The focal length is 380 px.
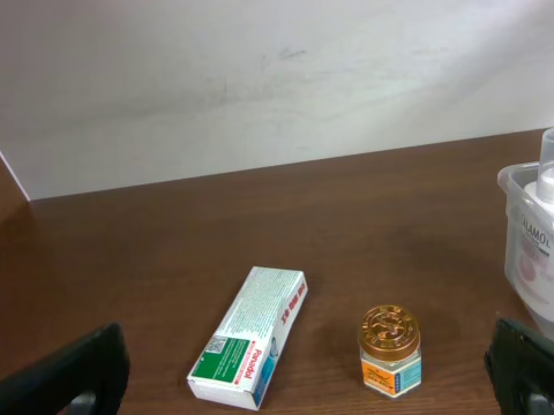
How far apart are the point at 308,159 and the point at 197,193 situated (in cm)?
18.7

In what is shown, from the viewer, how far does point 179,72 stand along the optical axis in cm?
58.1

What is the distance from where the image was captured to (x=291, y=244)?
0.43 meters

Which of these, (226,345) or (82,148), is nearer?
(226,345)

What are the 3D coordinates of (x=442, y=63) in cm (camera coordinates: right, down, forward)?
(24.5, -21.2, 53.1)

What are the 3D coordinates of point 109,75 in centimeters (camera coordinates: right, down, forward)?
(-25.4, -20.2, 59.5)

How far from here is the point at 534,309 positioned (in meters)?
0.27

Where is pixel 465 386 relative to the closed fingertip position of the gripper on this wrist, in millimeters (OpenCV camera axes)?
(118, 87, 144)

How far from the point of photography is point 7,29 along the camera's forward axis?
58.0 centimetres

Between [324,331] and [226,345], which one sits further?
[324,331]

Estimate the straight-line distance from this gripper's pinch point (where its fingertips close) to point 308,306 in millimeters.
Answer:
251

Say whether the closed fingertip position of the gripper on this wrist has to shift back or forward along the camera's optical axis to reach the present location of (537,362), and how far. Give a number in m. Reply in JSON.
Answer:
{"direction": "back", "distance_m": 0.024}

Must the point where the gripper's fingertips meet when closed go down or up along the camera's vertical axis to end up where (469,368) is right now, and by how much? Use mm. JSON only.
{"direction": "down", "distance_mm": 79}

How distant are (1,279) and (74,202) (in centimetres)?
20.2

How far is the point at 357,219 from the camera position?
0.44m

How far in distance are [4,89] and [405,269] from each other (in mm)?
661

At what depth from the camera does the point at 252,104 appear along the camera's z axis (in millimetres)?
592

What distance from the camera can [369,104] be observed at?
1.873ft

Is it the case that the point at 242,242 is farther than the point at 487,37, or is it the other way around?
the point at 487,37

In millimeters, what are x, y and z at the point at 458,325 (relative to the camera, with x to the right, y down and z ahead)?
(143, 93, 282)

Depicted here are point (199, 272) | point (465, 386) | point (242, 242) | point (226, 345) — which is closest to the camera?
point (465, 386)

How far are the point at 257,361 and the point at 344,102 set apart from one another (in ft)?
1.41

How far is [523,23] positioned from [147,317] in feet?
1.99

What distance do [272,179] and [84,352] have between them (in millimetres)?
513

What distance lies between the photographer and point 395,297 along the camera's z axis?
0.32 m

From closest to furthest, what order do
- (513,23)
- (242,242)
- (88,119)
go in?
(242,242) → (513,23) → (88,119)

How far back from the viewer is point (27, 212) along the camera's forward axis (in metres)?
0.68
